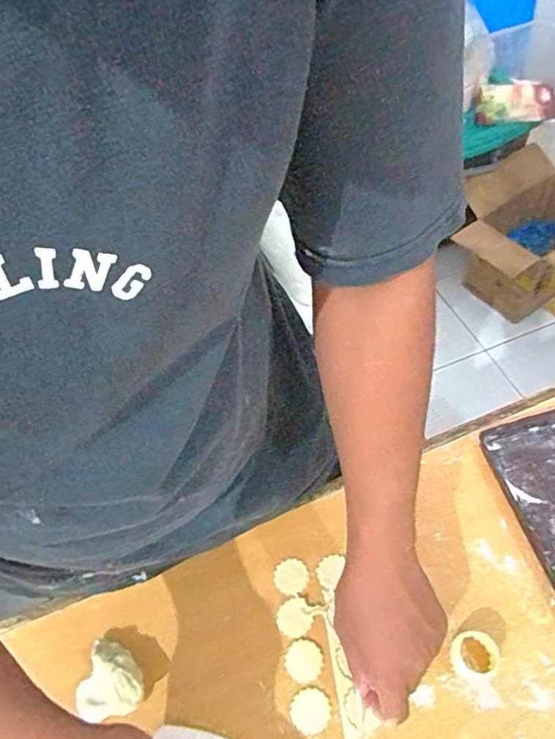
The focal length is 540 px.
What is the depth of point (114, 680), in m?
0.463
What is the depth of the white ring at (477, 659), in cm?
47.9
